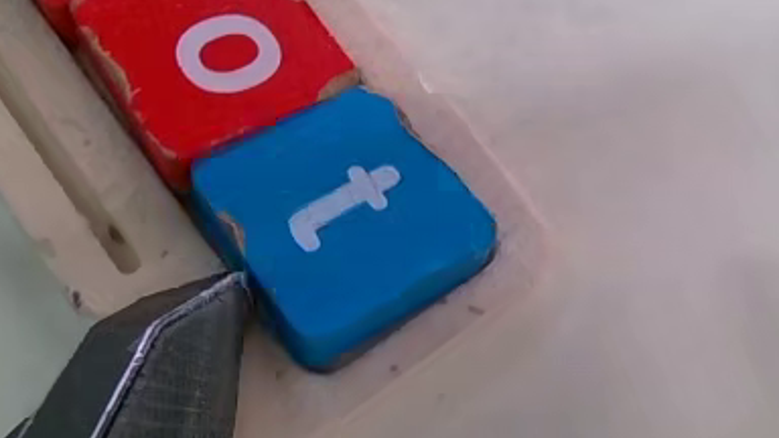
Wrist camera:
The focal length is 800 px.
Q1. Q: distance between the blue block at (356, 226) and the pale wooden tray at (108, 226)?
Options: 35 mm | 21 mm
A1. 35 mm

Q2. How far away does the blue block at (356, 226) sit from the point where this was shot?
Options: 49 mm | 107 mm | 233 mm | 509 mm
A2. 107 mm

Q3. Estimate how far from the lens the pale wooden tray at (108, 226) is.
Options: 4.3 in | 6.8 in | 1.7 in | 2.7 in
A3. 4.3 in

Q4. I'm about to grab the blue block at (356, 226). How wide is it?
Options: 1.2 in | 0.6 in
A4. 1.2 in

